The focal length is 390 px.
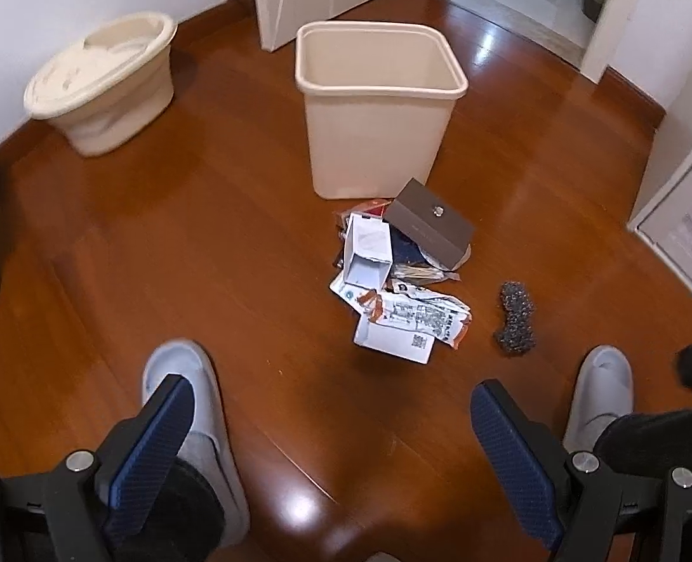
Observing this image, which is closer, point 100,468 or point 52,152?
point 100,468

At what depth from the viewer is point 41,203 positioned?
0.662 meters

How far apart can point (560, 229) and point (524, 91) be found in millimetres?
455

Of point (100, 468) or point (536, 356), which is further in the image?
point (536, 356)

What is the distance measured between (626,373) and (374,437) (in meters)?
0.434

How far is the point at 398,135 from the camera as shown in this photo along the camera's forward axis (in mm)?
556

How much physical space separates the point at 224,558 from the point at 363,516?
0.675ft

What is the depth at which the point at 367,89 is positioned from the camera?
46.6cm

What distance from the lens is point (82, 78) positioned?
0.569m

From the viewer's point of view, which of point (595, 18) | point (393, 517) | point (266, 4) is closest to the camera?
point (393, 517)

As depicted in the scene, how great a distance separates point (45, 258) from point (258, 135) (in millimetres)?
508

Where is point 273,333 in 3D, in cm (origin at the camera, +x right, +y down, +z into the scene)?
(-10.7, 8.0, 57.7)

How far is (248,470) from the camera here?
0.486 meters

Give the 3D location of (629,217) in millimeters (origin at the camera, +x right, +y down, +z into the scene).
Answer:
(661, -141, 727)

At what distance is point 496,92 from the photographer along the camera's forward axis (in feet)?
2.862

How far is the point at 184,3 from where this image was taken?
0.819 meters

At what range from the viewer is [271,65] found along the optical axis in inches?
34.22

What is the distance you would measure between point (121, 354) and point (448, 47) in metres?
0.714

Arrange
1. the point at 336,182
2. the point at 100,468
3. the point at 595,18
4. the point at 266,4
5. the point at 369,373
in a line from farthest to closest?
the point at 595,18 > the point at 266,4 > the point at 336,182 > the point at 369,373 > the point at 100,468

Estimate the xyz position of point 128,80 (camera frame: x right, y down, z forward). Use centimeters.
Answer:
(-41.7, -39.1, 60.3)

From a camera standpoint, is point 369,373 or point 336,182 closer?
point 369,373

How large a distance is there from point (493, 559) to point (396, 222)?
21.34 inches

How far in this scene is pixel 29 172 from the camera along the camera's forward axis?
0.701 meters
